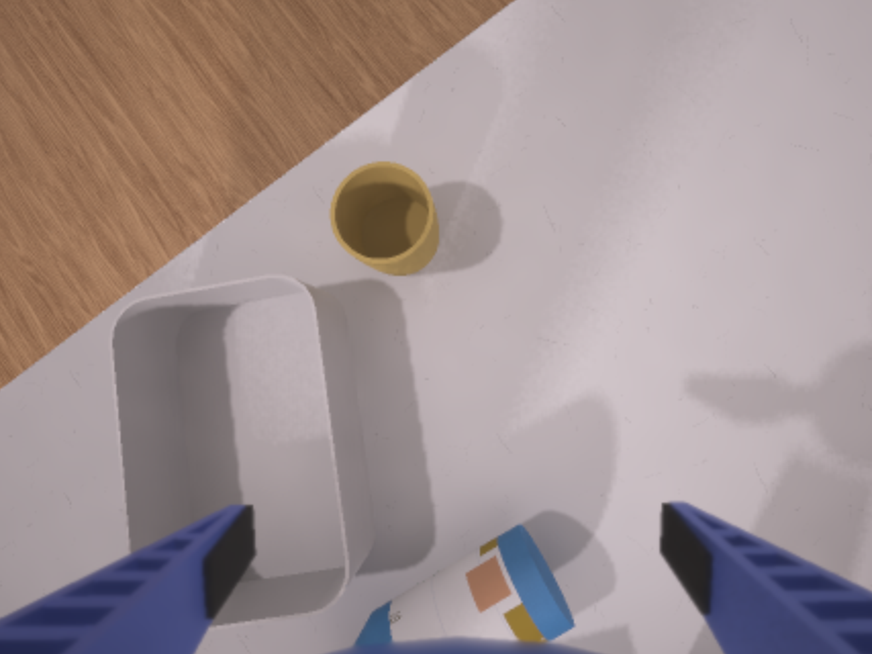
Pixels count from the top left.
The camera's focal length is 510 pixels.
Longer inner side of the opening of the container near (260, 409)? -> about 0.180 m
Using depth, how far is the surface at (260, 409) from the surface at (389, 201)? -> about 0.163 m
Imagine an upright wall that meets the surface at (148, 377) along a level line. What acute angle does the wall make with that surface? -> about 0°
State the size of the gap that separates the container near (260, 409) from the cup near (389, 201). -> about 0.030 m
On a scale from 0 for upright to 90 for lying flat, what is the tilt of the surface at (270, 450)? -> about 90°
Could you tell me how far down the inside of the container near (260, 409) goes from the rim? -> about 0.059 m
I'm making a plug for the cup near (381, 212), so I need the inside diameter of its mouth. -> about 0.054 m
